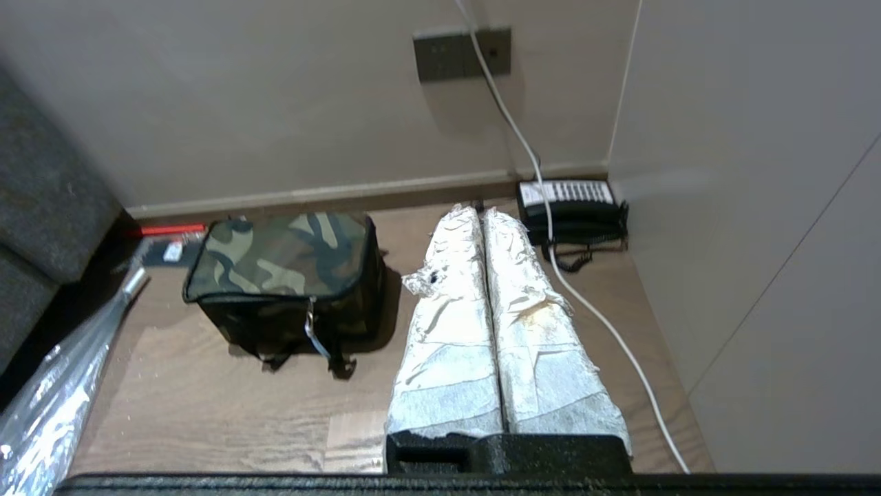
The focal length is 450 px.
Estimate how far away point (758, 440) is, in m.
0.546
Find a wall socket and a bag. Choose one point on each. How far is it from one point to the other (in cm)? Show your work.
Wall socket: pixel (444, 50), depth ≈ 79.8 cm
Bag: pixel (283, 283), depth ≈ 74.4 cm
Difference across the image ≈ 49.5 cm
Depth difference = 79.8 − 74.4 = 5.4 cm
Distance = √(difference across the image² + depth difference²) = √(49.5² + 5.4²) = 49.8 cm
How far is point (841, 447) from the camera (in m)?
0.422
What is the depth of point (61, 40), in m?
0.769
